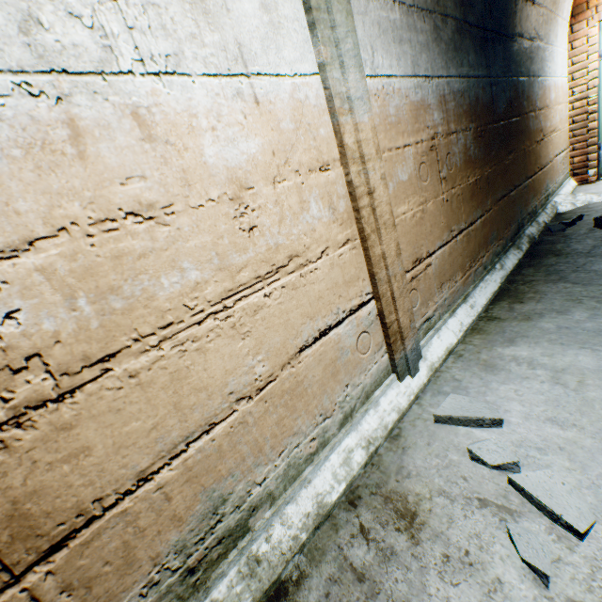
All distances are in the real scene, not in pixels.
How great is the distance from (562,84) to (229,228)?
5.88m

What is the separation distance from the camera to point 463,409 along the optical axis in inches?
56.4

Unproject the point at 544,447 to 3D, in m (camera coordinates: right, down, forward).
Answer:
(0.97, 0.58, 1.20)

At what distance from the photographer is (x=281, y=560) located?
1065mm

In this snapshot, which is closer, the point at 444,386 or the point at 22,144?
the point at 22,144

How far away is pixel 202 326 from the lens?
3.03 feet

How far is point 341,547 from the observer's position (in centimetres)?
109

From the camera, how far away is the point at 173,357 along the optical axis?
2.85 ft

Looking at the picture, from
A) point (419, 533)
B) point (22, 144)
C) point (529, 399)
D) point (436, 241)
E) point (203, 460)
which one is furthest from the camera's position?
point (436, 241)

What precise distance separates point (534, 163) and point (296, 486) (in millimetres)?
4198

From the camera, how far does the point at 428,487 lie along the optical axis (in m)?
1.19

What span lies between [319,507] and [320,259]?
992 millimetres

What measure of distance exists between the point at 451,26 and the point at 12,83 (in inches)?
95.4

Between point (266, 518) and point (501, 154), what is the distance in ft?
10.7

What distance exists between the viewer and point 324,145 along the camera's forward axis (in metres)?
1.23

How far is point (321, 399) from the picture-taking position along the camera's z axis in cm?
128

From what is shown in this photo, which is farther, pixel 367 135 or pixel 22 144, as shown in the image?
pixel 367 135

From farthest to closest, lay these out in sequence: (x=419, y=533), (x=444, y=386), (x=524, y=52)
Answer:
(x=524, y=52)
(x=444, y=386)
(x=419, y=533)

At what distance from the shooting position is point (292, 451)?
1.19 meters

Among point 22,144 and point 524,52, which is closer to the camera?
point 22,144

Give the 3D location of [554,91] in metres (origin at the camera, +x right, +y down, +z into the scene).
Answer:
(3.32, -2.74, 3.94)

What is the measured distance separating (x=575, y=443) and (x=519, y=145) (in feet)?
9.93

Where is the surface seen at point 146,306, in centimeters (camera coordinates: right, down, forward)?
(-42, 1, 82)
